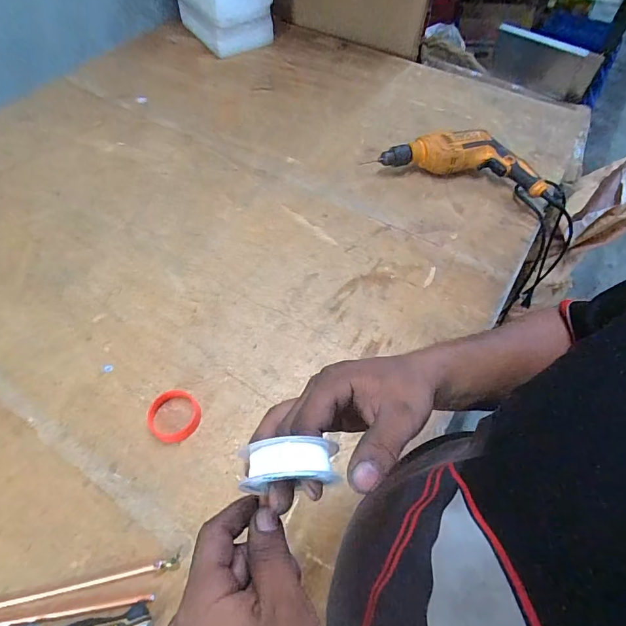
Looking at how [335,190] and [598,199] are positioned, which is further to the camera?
[598,199]

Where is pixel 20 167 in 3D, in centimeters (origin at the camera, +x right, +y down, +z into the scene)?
(-61.5, -30.6, 83.6)

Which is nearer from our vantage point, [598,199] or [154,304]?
[154,304]

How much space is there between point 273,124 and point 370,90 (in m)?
0.305

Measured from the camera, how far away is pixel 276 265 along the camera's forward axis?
71.3 cm

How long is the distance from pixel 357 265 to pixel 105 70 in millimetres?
840

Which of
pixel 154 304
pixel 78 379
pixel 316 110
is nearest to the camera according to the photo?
pixel 78 379

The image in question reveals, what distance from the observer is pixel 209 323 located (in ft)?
2.105

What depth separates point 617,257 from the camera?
80.39 inches

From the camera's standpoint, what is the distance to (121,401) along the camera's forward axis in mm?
575

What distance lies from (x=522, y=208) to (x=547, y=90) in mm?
931

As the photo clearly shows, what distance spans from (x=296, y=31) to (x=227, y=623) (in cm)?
139.2

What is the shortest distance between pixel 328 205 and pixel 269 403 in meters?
0.419

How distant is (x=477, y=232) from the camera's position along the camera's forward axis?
2.484 feet

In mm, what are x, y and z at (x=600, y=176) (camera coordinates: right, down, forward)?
(937, -446, 1263)

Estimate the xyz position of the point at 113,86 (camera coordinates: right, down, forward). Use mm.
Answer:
(-491, -559, 971)

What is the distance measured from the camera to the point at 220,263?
710 mm

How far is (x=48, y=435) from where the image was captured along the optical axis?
1.795 ft

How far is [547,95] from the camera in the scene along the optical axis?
1.350 meters

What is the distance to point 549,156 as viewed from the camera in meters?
0.869

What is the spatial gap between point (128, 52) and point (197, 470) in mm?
1086

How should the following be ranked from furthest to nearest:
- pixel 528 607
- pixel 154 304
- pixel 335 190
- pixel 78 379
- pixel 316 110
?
pixel 316 110 → pixel 335 190 → pixel 154 304 → pixel 78 379 → pixel 528 607

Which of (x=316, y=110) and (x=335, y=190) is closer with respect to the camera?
(x=335, y=190)
